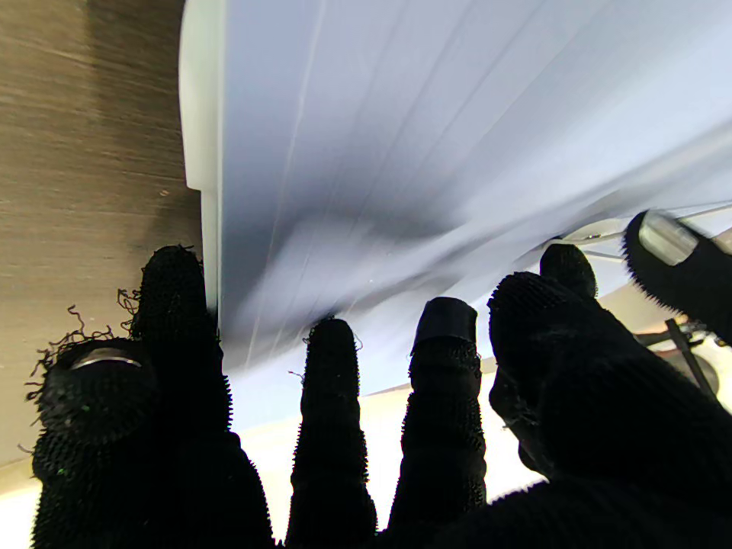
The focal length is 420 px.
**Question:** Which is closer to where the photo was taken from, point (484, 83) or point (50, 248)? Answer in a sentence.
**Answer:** Point (484, 83) is in front.

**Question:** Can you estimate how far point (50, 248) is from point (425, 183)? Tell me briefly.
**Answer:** Estimated: 96 millimetres.

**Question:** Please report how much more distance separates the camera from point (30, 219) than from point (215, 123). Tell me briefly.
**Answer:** 29 millimetres farther.

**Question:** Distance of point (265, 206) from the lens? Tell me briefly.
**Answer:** Estimated at 77 millimetres.

